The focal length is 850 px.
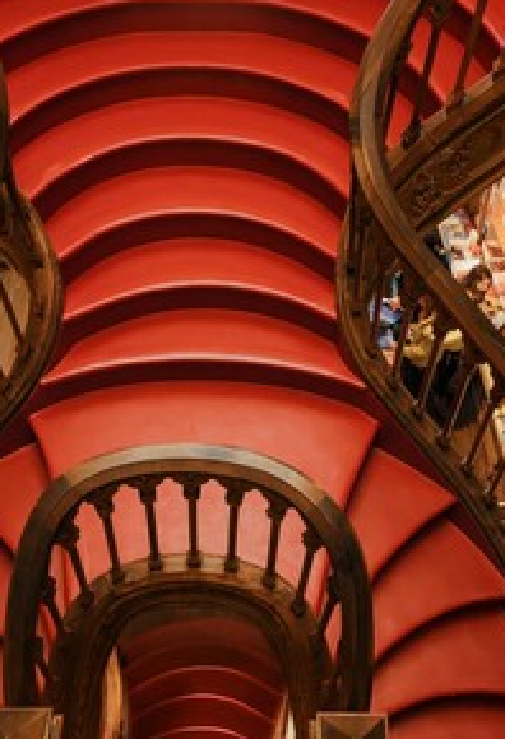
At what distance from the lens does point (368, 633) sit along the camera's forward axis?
2494 millimetres

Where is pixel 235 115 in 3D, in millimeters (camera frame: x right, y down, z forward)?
(-98, -1239, 4431)

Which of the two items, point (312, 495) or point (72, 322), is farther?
point (72, 322)

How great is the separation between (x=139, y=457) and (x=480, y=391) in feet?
12.9

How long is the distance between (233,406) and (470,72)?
2088mm

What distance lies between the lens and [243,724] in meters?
4.47

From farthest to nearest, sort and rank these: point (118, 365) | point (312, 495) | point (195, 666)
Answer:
1. point (195, 666)
2. point (118, 365)
3. point (312, 495)

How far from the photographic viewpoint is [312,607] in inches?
126

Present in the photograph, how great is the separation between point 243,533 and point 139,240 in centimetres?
154

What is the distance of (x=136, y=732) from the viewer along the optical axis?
14.6 ft

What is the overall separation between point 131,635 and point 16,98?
2656 mm

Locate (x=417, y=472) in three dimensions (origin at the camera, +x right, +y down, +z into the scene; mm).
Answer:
(697, 457, 3707)

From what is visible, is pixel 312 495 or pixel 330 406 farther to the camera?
pixel 330 406

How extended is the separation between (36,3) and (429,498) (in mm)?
3221

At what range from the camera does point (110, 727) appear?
3720 millimetres

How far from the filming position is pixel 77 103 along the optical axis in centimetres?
439

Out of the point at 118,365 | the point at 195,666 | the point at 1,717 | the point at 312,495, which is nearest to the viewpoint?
the point at 1,717

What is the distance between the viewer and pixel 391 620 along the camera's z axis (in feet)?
10.7

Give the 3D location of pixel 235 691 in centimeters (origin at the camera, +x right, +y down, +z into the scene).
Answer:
(-9, 171, 435)

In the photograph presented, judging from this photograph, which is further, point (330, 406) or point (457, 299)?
point (330, 406)

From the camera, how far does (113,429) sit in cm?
355

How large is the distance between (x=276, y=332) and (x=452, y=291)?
3.56 ft

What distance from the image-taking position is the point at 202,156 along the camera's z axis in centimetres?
433
